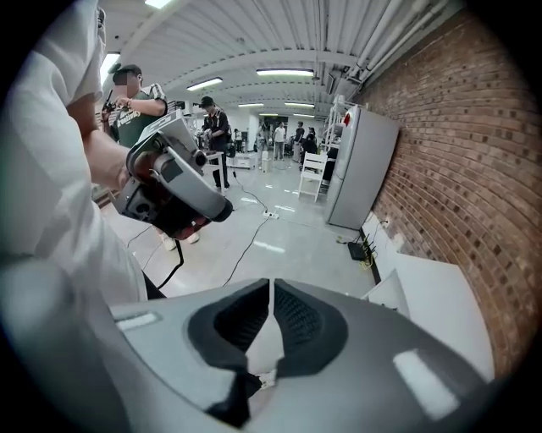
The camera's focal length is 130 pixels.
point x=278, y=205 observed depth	2.1 metres
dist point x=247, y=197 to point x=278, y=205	0.6 metres
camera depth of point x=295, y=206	2.1 metres
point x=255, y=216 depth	1.8 metres
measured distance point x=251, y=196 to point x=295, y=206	0.8 metres
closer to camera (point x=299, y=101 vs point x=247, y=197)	point x=247, y=197
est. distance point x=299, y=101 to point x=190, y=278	5.7 metres
